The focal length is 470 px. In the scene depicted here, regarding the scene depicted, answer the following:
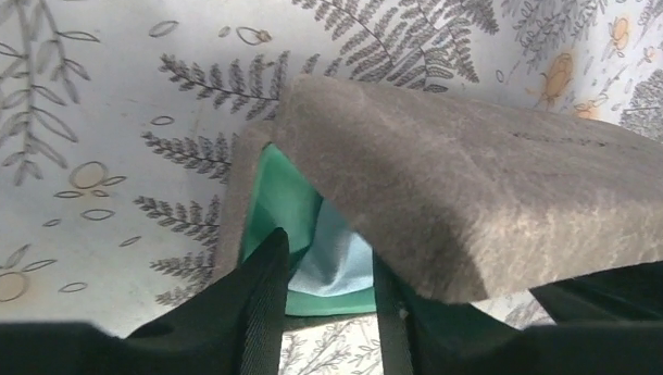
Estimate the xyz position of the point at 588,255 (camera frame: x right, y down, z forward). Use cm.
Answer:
(4.8, 1.3, 8.7)

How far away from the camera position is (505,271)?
0.240ft

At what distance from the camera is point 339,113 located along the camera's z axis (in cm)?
9.3

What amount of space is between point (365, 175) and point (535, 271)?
3.3 cm

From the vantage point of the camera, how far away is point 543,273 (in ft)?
0.263

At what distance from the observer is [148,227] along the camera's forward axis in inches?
5.08

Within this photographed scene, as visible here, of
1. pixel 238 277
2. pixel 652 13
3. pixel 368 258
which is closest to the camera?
pixel 238 277

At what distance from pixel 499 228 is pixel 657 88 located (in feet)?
0.821

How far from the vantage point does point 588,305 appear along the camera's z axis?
180 mm

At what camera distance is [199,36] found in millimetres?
116

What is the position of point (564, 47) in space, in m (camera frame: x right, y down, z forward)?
(0.100, -0.060, 0.196)

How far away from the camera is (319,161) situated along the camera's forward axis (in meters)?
0.094

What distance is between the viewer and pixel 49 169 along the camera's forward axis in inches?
4.33

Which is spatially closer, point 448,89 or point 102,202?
point 102,202

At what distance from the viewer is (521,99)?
7.63 inches

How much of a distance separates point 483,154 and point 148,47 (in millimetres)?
81

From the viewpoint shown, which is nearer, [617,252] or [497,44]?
[617,252]

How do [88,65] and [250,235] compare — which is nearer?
[88,65]

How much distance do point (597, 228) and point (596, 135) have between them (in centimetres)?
8.2

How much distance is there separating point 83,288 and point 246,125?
0.062 meters

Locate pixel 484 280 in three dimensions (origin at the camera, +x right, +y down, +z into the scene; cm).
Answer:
(2.3, 1.4, 7.1)

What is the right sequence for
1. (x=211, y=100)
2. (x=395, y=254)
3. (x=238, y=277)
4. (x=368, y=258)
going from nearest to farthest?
(x=395, y=254) → (x=238, y=277) → (x=211, y=100) → (x=368, y=258)

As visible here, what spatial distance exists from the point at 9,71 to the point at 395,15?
10.3 centimetres
